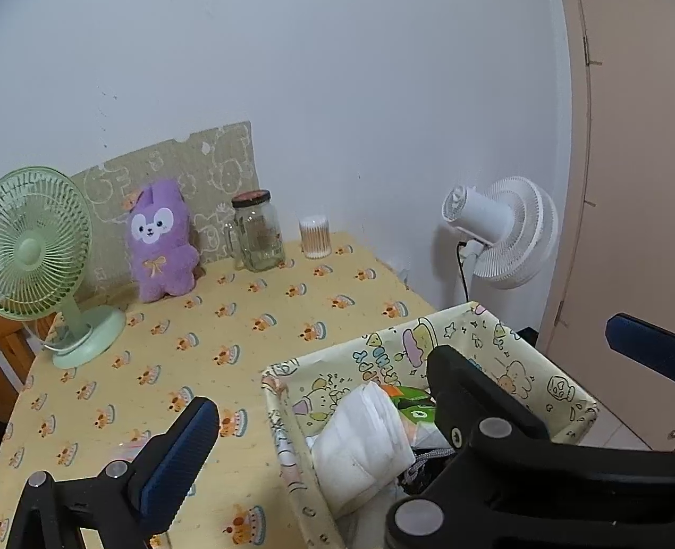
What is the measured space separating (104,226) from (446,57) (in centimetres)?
87.9

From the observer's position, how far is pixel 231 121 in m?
0.582

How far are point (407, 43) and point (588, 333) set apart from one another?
3.856ft

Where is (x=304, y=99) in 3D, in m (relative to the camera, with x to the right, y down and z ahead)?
(-0.071, -0.367, 0.613)

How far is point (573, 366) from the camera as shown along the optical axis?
108.6 cm

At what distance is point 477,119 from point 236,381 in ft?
2.789

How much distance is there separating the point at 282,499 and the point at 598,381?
1.345m

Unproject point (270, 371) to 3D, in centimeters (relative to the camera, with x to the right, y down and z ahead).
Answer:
(-4.8, 6.8, 22.3)

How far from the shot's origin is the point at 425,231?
2.814 ft

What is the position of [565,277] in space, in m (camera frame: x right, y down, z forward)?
(0.887, -0.008, 1.057)

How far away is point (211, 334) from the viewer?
0.443 metres

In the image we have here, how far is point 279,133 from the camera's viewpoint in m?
0.627

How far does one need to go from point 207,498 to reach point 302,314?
0.284 m

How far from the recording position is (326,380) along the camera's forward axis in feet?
0.794

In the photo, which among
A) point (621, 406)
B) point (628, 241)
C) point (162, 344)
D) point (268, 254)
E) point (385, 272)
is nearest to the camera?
point (162, 344)

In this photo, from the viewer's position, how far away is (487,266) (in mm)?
726

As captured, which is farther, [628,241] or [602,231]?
[602,231]

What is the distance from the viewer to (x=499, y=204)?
690 millimetres

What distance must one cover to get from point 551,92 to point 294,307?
1083mm

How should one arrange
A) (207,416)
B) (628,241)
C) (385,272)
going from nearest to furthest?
(207,416) → (385,272) → (628,241)

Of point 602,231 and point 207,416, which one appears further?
point 602,231

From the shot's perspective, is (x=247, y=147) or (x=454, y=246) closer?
(x=247, y=147)

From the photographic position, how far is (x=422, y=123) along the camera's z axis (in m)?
0.723
